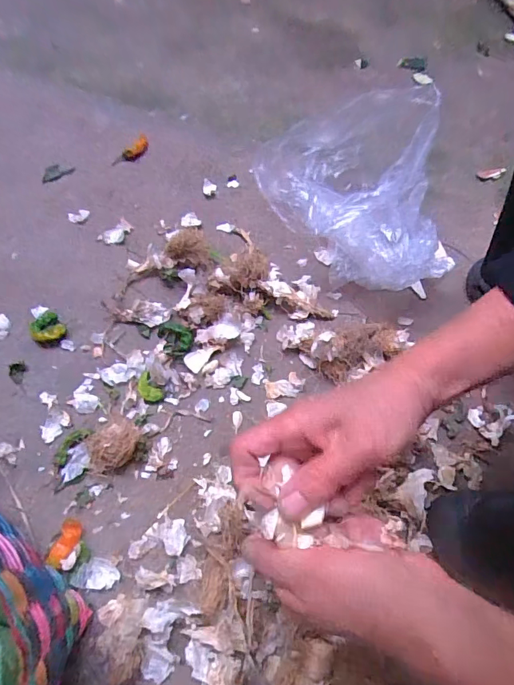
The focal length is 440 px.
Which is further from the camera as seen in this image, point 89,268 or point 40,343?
point 89,268

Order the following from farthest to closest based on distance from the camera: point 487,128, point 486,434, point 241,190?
point 487,128, point 241,190, point 486,434

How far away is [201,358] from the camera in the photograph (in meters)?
0.535

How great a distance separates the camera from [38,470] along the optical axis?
1.542 ft

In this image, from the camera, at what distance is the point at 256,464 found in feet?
0.899

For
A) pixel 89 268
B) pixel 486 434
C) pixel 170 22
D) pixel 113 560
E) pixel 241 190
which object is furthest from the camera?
pixel 170 22

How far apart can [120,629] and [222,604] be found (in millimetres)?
92

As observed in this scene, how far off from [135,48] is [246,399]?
776mm

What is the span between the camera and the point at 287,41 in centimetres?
87.6

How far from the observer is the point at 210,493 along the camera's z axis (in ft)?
1.501

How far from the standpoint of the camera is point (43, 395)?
50.5 centimetres

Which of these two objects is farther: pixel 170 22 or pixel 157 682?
pixel 170 22

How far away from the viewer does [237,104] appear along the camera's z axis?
0.821 m

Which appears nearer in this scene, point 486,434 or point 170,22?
point 486,434

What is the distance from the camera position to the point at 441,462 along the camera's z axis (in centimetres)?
49.6

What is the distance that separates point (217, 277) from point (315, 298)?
12.7 centimetres

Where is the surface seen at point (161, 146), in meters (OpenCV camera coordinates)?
(-0.146, -0.301, 0.673)

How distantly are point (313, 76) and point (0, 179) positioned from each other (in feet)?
1.987

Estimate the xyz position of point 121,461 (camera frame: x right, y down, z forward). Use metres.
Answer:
(-0.142, 0.125, 0.461)

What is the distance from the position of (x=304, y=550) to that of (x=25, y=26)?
3.549ft

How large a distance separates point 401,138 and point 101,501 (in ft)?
2.011

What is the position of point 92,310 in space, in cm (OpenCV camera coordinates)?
(-20.8, -4.1, 55.6)

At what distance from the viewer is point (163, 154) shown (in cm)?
66.7
